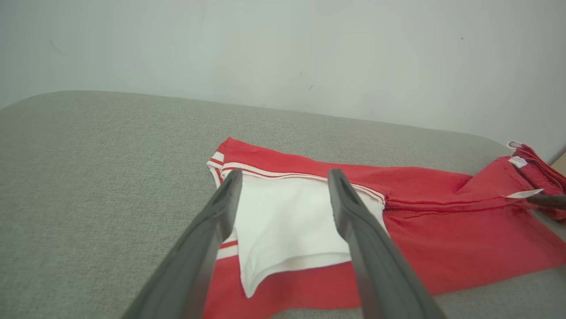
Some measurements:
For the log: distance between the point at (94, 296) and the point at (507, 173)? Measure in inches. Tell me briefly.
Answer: About 18 in apart.
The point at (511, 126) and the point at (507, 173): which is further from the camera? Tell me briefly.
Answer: The farther one is the point at (511, 126).
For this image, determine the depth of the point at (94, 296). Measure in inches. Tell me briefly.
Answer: Depth: 5 in.
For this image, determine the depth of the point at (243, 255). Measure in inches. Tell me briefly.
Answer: The point at (243, 255) sits about 6 in away.
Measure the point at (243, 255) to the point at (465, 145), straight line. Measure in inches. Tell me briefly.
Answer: Roughly 20 in in a straight line.
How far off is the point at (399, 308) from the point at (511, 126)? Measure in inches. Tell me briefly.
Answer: Estimated: 42 in.
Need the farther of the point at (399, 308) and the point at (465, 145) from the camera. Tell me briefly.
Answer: The point at (465, 145) is the farther one.
